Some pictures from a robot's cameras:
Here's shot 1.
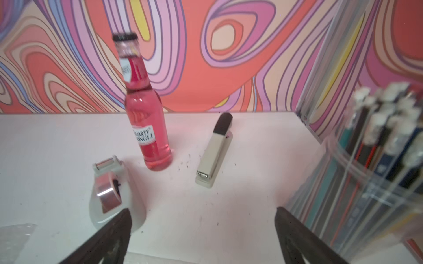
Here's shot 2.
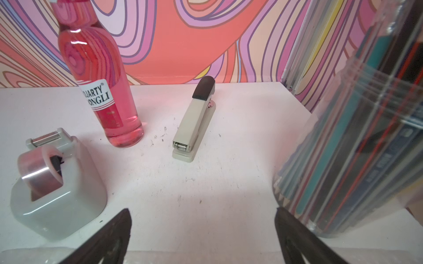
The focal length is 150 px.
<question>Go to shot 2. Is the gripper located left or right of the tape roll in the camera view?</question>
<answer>Right.</answer>
